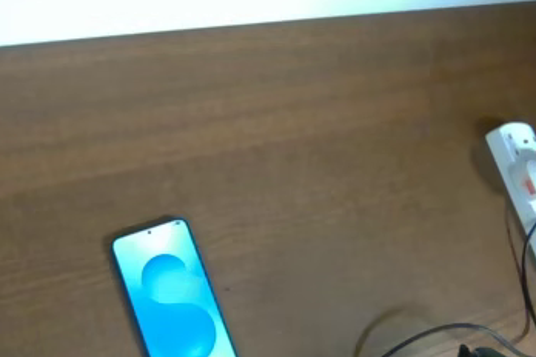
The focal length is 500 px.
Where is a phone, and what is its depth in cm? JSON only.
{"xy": [187, 337], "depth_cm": 44.6}
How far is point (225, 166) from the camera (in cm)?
52.0
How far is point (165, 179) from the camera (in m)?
0.495
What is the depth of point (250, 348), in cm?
46.9
